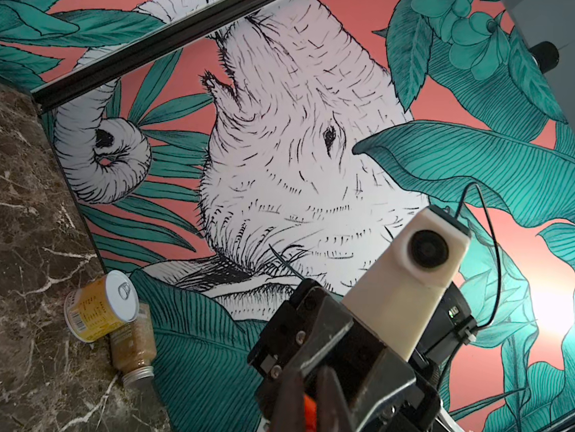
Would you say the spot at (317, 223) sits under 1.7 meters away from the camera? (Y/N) Y.
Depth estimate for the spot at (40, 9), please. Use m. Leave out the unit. 0.535
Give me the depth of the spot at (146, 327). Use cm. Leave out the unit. 57.8
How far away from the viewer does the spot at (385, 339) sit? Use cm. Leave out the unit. 20.8
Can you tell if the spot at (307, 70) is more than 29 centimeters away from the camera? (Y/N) Y.
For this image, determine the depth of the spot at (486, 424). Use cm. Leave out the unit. 69.9
